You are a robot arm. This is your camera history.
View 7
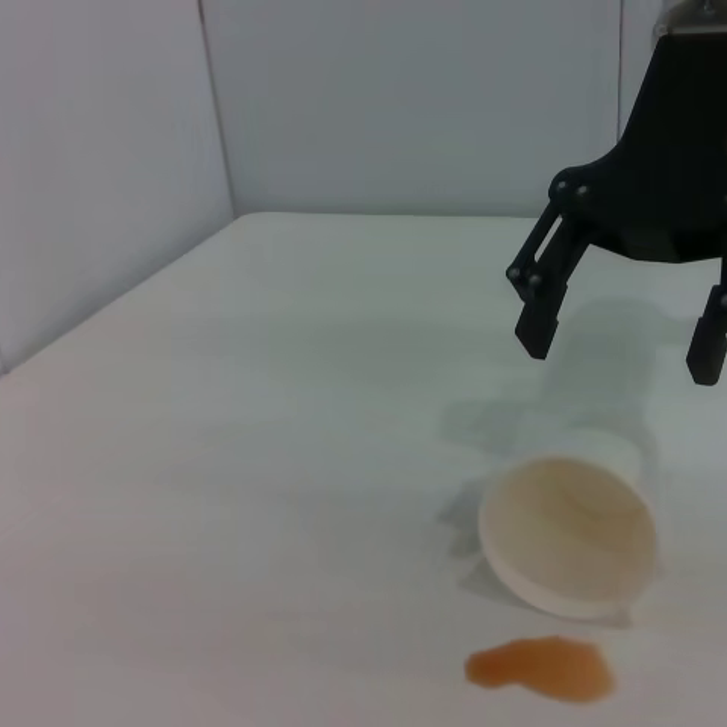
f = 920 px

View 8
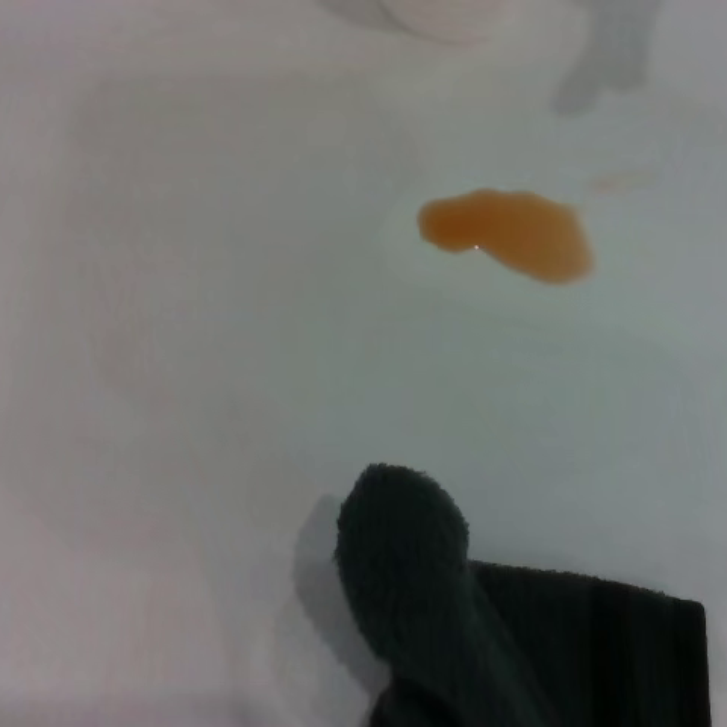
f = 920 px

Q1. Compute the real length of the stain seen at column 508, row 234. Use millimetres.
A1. 54 millimeters.

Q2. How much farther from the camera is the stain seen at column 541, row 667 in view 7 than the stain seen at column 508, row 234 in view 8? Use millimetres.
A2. 63 millimeters.

